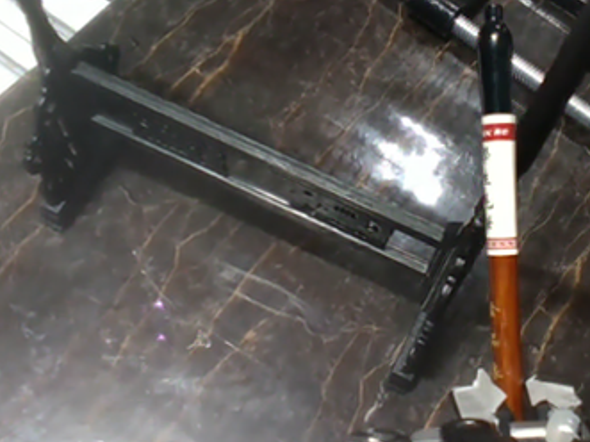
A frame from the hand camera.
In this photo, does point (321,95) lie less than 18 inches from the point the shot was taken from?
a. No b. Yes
a
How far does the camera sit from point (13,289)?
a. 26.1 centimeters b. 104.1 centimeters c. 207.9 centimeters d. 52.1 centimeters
d
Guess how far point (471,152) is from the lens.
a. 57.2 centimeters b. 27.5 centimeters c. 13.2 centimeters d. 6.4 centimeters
a
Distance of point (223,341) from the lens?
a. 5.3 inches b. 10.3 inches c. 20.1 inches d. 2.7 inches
c
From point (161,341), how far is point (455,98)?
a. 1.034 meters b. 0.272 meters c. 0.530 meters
b
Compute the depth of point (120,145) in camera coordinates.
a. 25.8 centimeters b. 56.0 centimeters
b
